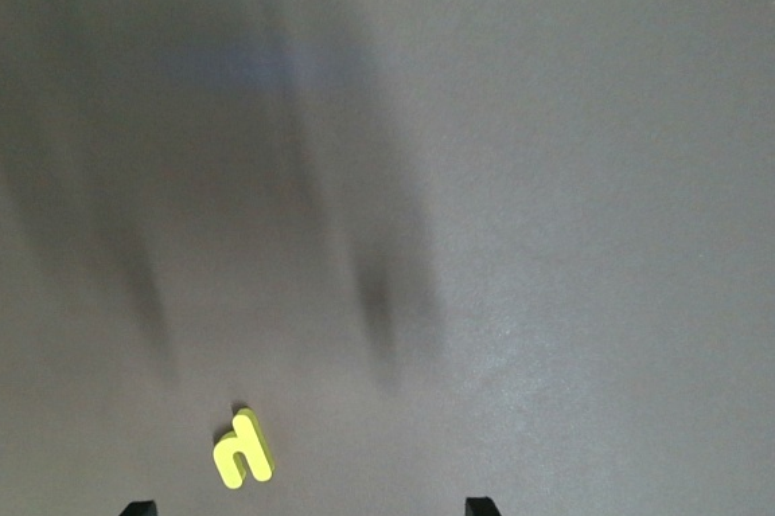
- Relative to the gripper, how far over to the left or right is the yellow letter, in mm? No need to be exact.
- 34mm left
- How far forward, along the gripper's axis, is the yellow letter from the tips of the jaws, in mm? No need to be exact.
- approximately 64mm
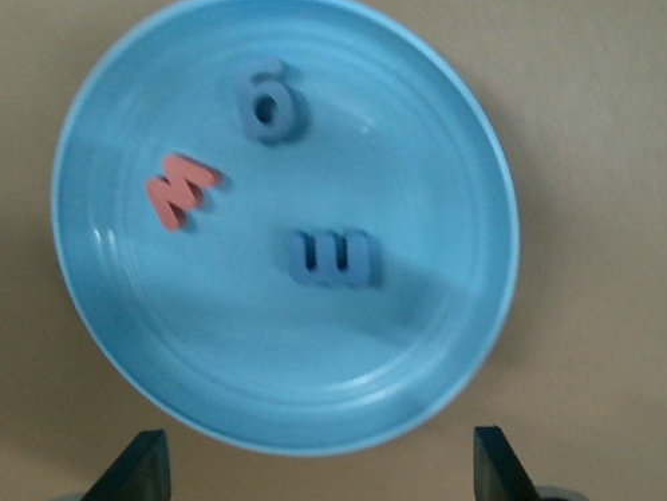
- Relative to the gripper, how far over to the left or right is the blue plate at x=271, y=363, in mm? No need to be exact.
- 29mm left
- How far forward, along the gripper's axis, is the blue plate from the tips of the jaws, in mm? No need to be exact.
- approximately 84mm
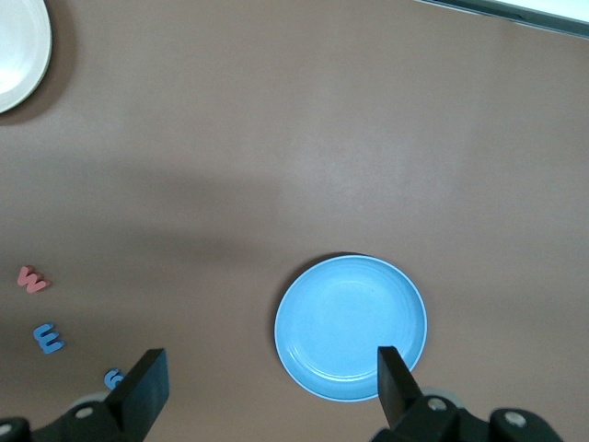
- Relative to the gripper, how far over to the left or right is the blue plate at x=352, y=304, in mm? No need to be exact.
- 88mm right
- How far forward, along the gripper's axis, is the blue plate from the tips of the jaws, in mm? No need to be exact.
- approximately 300mm
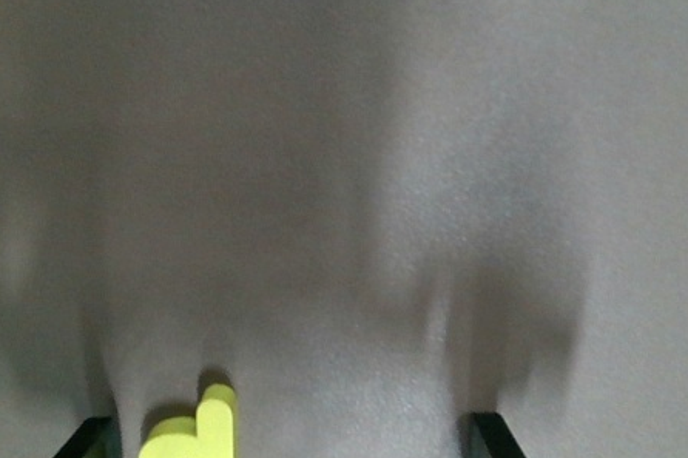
- Relative to the gripper, how far over to the left or right is the yellow letter, in mm? No need to be exact.
- 20mm left
